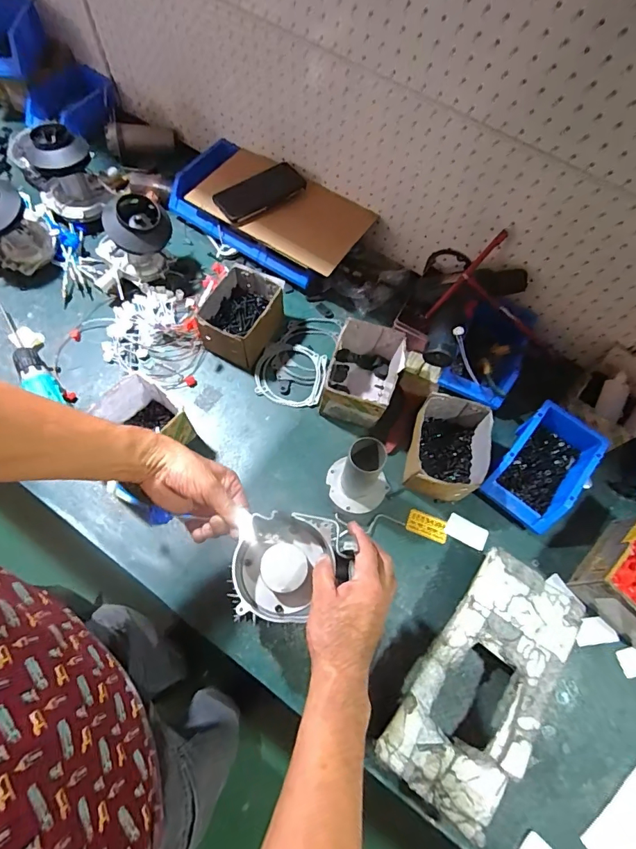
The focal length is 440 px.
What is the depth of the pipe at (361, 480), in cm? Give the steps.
Opposite edges: (360, 437), (360, 515)
Physical size ≈ 11.5 cm
Size in pixels = 515 - 437 = 78 px
Depth = focal length · physical size / size in pixels = 440 · 11.5 / 78 = 64.9 cm
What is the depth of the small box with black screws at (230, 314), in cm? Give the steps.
Opposite edges: (272, 279), (215, 355)
Physical size ≈ 16.9 cm
Size in pixels = √((272 - 215)² + (355 - 279)²) = 95 px
Depth = focal length · physical size / size in pixels = 440 · 16.9 / 95 = 78.3 cm
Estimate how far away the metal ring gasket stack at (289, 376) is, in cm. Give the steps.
Opposite edges: (253, 376), (326, 375)
Physical size ≈ 13.1 cm
Size in pixels = √((326 - 253)² + (376 - 375)²) = 73 px
Depth = focal length · physical size / size in pixels = 440 · 13.1 / 73 = 79.0 cm
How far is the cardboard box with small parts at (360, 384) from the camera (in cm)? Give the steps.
Opposite edges: (378, 325), (349, 424)
Physical size ≈ 17.6 cm
Size in pixels = √((378 - 349)² + (424 - 325)²) = 103 px
Depth = focal length · physical size / size in pixels = 440 · 17.6 / 103 = 75.2 cm
